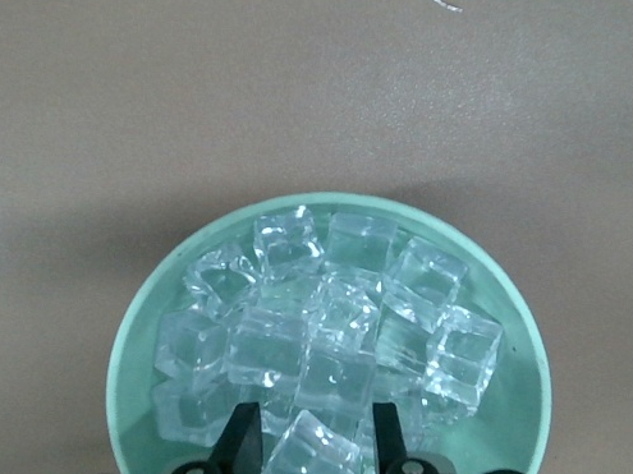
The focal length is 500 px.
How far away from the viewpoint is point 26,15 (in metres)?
0.188

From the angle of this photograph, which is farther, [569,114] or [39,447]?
[39,447]

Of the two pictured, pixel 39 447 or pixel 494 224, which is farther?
pixel 39 447

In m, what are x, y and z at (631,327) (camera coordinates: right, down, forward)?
(0.127, 0.037, 0.190)

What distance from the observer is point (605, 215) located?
0.605 ft

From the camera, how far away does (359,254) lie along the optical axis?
159 millimetres

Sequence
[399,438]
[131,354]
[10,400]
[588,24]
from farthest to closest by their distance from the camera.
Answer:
[10,400], [588,24], [131,354], [399,438]

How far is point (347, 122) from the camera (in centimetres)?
18.6

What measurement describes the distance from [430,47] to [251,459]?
0.152 m

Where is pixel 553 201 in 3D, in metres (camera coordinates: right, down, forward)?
(0.091, -0.014, 0.185)

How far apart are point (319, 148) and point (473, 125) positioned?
0.059m

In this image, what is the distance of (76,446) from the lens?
0.212 meters

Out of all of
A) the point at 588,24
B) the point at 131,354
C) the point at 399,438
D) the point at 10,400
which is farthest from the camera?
the point at 10,400

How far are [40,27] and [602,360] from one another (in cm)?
25.2

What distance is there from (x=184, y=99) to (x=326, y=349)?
106mm

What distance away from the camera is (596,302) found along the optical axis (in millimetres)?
189

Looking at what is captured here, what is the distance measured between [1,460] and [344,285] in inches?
6.77

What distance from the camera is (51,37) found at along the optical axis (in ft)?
0.619

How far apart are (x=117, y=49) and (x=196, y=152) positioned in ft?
0.153

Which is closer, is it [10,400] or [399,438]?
[399,438]

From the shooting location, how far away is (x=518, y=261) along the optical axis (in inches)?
7.45

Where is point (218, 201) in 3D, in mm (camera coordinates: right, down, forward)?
(-38, -14, 194)

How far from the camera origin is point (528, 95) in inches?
7.09
